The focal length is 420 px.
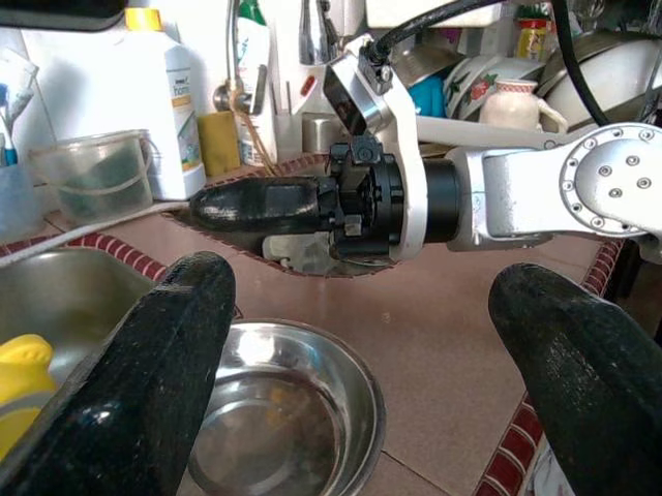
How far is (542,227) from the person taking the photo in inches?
8.10

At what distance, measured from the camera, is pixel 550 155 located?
0.205m

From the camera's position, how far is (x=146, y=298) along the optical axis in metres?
0.075

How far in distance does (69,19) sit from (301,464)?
527 millimetres

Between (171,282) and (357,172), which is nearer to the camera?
(171,282)

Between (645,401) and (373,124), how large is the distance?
18.3 cm

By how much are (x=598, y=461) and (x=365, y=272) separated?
0.331 meters

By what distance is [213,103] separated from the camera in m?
0.672

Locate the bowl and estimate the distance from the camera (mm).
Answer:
[279,414], 245 mm

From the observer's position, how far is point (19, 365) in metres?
0.374

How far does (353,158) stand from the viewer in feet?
0.669

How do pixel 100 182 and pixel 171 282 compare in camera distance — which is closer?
pixel 171 282

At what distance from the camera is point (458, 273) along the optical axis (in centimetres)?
39.4

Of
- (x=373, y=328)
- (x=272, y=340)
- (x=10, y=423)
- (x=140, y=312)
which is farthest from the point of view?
(x=10, y=423)

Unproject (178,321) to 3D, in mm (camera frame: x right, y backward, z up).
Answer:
(-25, -68, -12)

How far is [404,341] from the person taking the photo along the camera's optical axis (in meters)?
0.305

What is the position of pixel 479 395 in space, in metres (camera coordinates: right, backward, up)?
(0.093, -0.259, -0.092)

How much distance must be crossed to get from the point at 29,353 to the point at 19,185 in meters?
0.182
